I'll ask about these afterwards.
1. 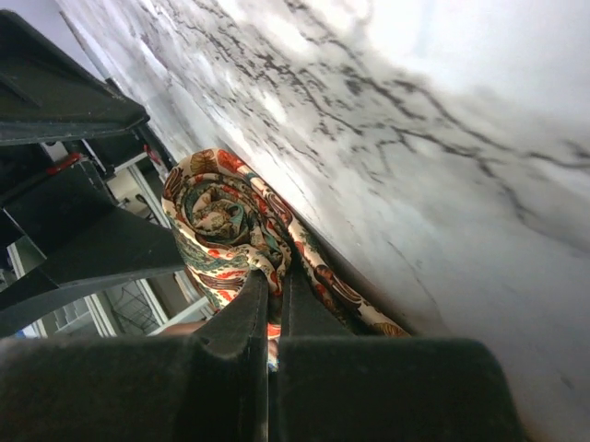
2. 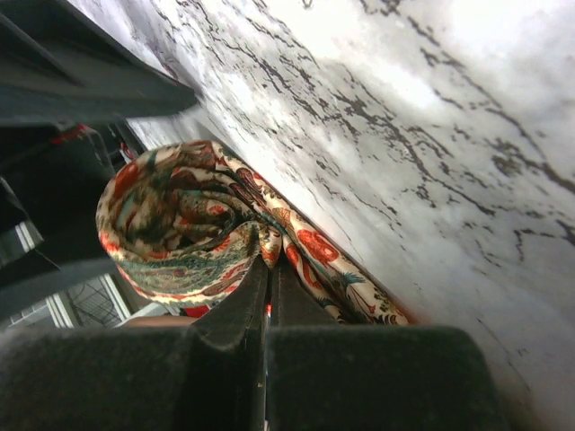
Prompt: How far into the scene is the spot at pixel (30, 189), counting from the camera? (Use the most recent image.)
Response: 0.17 m

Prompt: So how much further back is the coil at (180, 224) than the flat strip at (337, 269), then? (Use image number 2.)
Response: 0.05 m

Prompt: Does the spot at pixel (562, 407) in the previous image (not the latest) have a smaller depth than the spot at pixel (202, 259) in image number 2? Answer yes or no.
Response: yes

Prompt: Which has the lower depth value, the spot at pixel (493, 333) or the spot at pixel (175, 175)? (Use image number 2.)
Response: the spot at pixel (493, 333)

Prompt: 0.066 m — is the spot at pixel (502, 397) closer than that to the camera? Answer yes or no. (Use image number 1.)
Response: yes

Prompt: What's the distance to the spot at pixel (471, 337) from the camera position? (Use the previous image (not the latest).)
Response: 0.07 m

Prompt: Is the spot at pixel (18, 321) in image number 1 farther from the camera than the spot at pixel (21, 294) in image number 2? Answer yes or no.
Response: yes

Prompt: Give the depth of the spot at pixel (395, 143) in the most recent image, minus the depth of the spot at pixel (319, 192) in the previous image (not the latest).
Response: -0.04 m

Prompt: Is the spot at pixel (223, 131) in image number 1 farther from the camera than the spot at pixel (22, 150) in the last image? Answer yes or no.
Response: no

